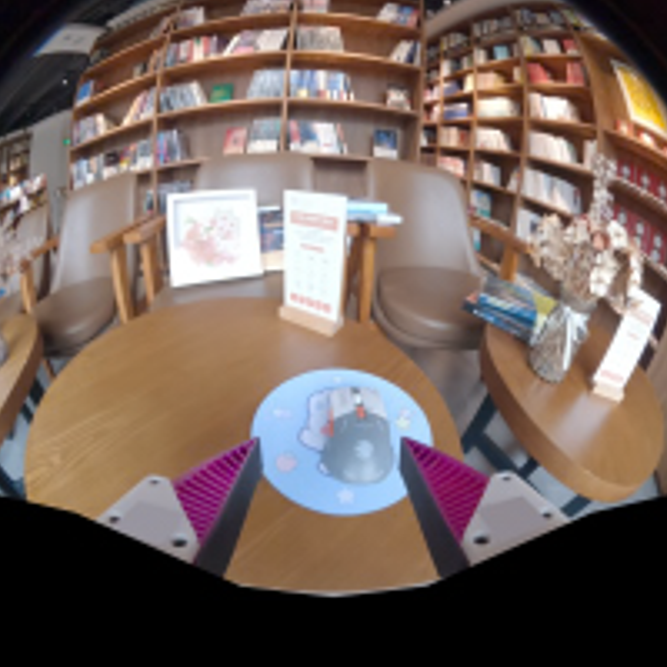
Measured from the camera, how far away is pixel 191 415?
30.8 cm

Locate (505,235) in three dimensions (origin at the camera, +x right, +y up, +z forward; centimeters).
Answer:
(65.0, 37.2, 92.0)

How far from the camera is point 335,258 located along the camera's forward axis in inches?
16.10

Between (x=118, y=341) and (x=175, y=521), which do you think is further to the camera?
(x=118, y=341)

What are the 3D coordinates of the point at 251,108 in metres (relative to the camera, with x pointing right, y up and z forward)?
(-0.537, 1.477, 1.424)

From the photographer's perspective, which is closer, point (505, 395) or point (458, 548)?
point (458, 548)

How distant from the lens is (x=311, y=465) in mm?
273

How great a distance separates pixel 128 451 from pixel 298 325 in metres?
0.329

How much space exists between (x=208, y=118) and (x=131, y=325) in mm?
1864

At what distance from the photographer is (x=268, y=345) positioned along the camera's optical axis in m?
0.434

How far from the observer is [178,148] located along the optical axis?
138.4 centimetres

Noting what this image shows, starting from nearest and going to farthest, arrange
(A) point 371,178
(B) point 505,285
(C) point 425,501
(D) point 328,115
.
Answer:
(C) point 425,501
(B) point 505,285
(A) point 371,178
(D) point 328,115

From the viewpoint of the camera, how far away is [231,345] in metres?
0.427

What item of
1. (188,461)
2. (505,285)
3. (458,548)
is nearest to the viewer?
(458,548)

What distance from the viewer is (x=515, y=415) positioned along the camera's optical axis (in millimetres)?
363

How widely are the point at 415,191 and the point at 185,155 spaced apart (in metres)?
1.556

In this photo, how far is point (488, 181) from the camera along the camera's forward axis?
2.238m

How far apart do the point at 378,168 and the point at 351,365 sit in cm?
86.8

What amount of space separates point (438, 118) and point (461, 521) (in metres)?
4.011

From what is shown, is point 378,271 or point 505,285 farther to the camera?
point 378,271

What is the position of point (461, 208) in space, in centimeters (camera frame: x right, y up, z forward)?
(53.5, 52.1, 105.4)

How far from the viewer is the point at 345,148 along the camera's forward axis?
1564mm

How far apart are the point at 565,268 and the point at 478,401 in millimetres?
1042
